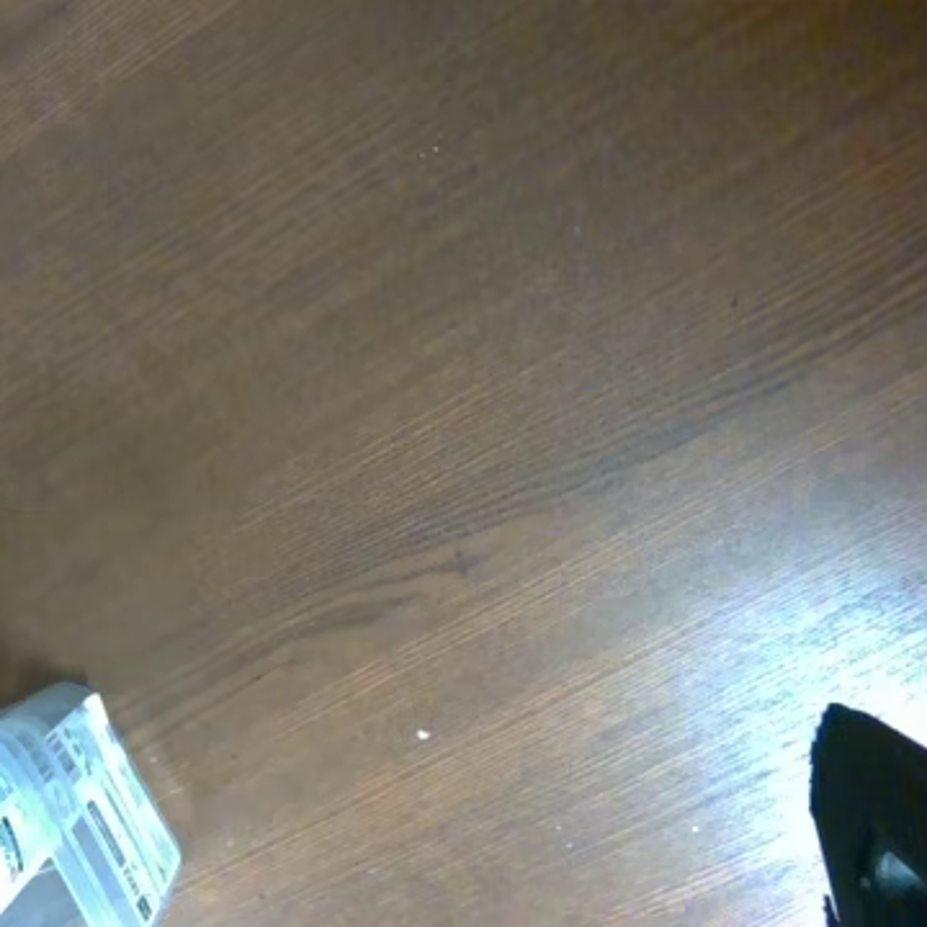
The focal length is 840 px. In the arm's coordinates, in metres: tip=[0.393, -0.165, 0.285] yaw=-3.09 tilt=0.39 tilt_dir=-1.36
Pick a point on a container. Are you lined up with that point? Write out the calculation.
Container: at (78, 858)
Spot straight below the gripper: (394, 505)
Offset right in the picture ≈ -0.119 m
Offset up in the picture ≈ -0.128 m
Picture right, in the arm's axes = (cos(yaw), sin(yaw)) = (cos(-3.09), sin(-3.09)) = (-0.999, -0.052)
Picture up, in the arm's axes = (-sin(yaw), cos(yaw)) = (0.052, -0.999)
Move = offset right · picture right + offset up · picture up = -0.119 · (-0.999, -0.052) + (-0.128) · (0.052, -0.999) = (0.112, 0.134) m
New position = tip + move = (0.393, -0.165) + (0.112, 0.134) = (0.505, -0.031) m
Length of the move = √(0.112² + 0.134²) = 0.175 m
Lined up (within 0.02 m)? 0.175 ≥ 0.02, so no
